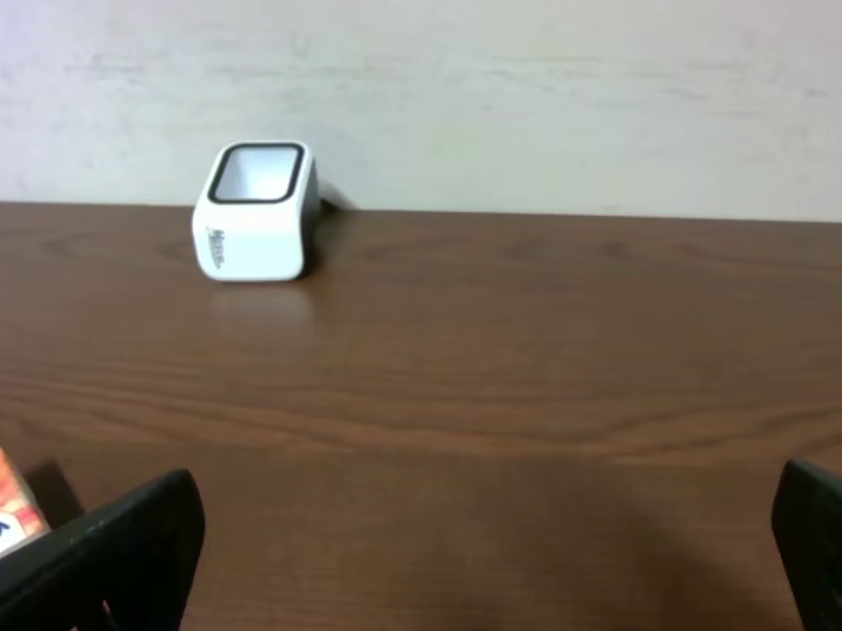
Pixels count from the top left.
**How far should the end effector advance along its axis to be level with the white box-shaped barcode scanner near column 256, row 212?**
36.8 centimetres

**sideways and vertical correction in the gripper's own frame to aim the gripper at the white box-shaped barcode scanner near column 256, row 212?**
left: 17.8 centimetres, then down: 4.3 centimetres

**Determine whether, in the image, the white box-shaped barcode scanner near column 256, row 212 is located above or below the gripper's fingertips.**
above

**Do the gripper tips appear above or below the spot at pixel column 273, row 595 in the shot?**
above

